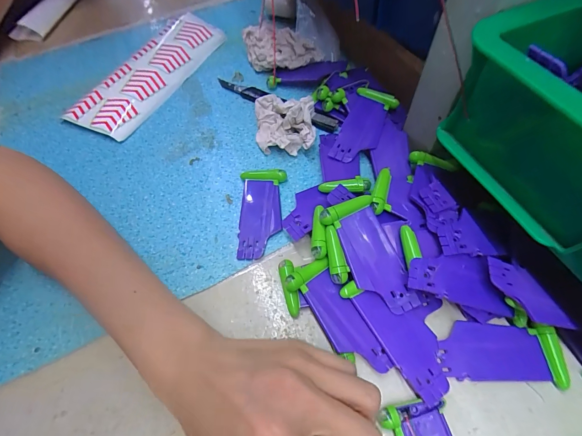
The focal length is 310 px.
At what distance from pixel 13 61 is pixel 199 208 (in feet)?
1.243

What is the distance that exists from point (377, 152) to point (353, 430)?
0.749ft

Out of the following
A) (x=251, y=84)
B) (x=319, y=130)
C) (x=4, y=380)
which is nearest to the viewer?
(x=4, y=380)

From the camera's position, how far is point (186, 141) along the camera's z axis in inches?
13.33

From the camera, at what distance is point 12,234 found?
0.230 metres

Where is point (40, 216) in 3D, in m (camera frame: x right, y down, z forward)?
(-0.183, -0.001, 0.228)

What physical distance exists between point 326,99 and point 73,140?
0.281 meters

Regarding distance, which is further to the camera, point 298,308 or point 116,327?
point 298,308

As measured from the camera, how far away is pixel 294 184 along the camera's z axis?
303 millimetres

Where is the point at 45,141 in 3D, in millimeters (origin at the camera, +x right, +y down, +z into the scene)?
(-272, -84, 346)

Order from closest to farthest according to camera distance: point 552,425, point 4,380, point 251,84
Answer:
point 552,425 → point 4,380 → point 251,84

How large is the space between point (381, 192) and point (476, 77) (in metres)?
0.098

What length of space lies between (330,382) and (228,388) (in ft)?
0.187

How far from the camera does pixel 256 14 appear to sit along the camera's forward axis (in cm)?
47.7

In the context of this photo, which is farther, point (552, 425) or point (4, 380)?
point (4, 380)

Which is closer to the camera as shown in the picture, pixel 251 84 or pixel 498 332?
pixel 498 332

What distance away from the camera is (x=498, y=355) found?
0.706ft

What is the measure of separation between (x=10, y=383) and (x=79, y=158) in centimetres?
21.4

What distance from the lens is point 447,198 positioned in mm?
245

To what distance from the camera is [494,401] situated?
207mm

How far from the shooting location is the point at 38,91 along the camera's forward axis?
398 millimetres

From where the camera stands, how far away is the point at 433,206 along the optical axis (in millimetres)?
240

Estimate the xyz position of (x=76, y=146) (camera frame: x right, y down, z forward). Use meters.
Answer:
(-0.234, -0.078, 0.341)
